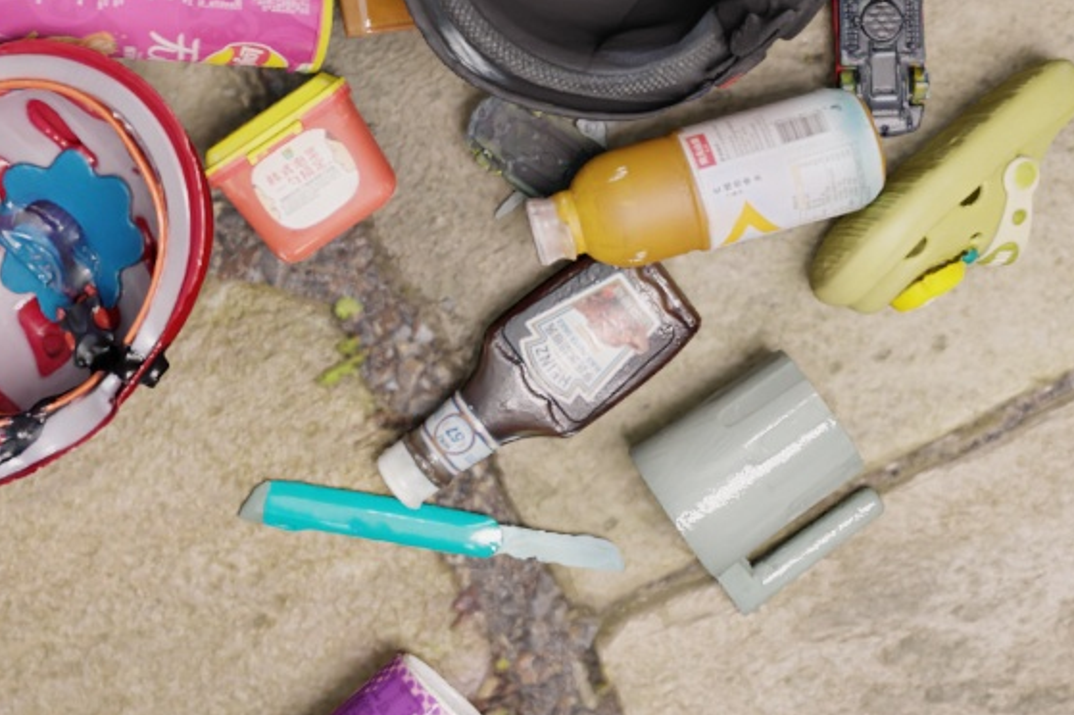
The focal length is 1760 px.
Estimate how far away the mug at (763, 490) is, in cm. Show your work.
Endpoints: (706, 397), (820, 559)
Physical size ≈ 10.9 cm
Size in pixels = √((820 − 706)² + (559 − 397)²) = 198 px
Distance from the camera = focal length × physical size / size in pixels = 1760 × 10.9 / 198 = 96.9 cm
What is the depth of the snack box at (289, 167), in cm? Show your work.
Endpoints: (210, 183), (349, 86)
Physical size ≈ 9.4 cm
Size in pixels = √((349 − 210)² + (183 − 86)²) = 169 px
Distance from the camera = focal length × physical size / size in pixels = 1760 × 9.4 / 169 = 97.9 cm
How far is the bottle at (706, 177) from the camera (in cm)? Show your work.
Endpoints: (531, 231), (878, 141)
Physical size ≈ 19.2 cm
Size in pixels = √((878 − 531)² + (231 − 141)²) = 358 px
Distance from the camera = focal length × physical size / size in pixels = 1760 × 19.2 / 358 = 94.4 cm
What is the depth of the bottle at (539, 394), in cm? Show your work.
Endpoints: (388, 486), (670, 276)
Physical size ≈ 19.7 cm
Size in pixels = √((670 − 388)² + (486 − 276)²) = 352 px
Distance from the camera = focal length × physical size / size in pixels = 1760 × 19.7 / 352 = 98.5 cm
